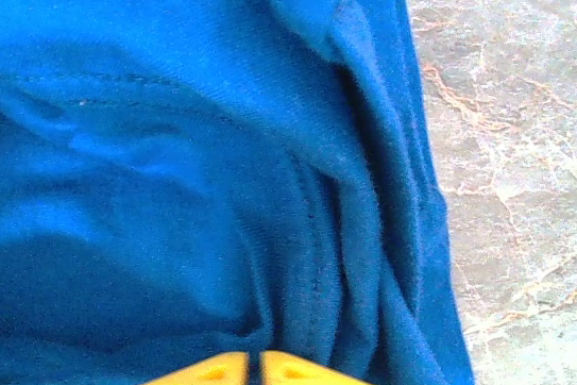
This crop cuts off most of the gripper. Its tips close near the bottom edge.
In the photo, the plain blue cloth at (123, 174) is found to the left of the gripper.
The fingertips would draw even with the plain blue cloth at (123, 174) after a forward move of 0.039 m.
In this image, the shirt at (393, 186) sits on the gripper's right.
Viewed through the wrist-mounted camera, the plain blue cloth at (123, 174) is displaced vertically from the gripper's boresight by 0.032 m up.
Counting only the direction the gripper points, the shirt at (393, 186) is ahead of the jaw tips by 0.008 m.
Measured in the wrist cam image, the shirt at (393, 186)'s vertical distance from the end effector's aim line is 0.041 m up.
